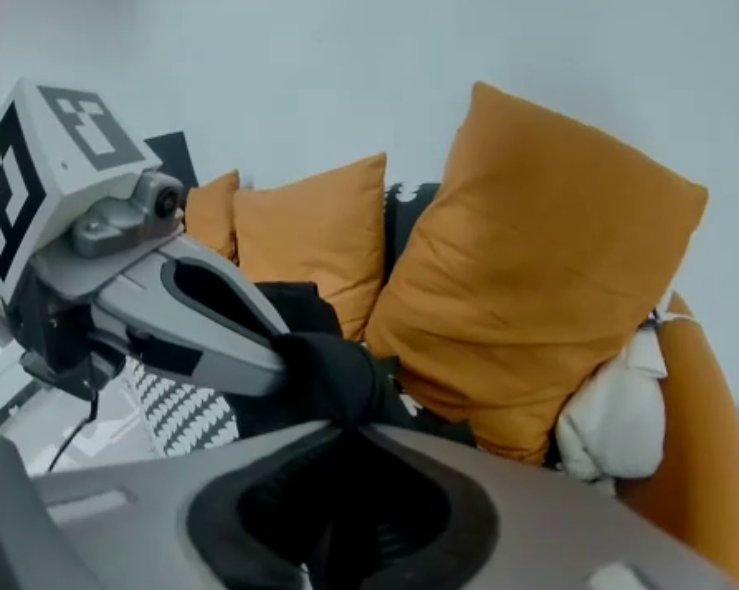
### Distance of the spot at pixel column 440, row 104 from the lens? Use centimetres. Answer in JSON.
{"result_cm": 41.5}

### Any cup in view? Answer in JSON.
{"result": false}

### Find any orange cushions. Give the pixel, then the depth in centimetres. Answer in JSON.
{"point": [531, 260], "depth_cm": 29.3}

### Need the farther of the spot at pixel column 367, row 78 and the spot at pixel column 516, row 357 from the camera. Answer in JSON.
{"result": "spot at pixel column 367, row 78"}

